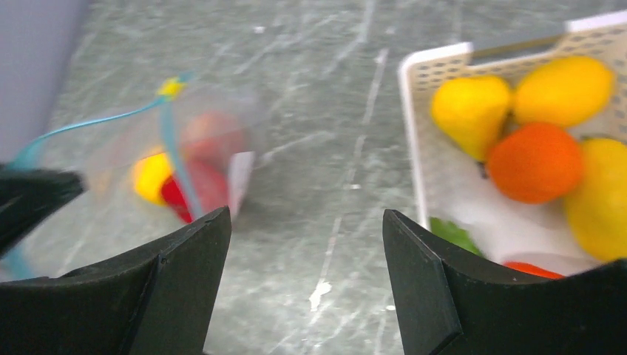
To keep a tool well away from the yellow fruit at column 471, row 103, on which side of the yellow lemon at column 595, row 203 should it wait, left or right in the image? Right.
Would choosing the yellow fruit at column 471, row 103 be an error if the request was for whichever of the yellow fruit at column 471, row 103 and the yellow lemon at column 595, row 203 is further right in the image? Yes.
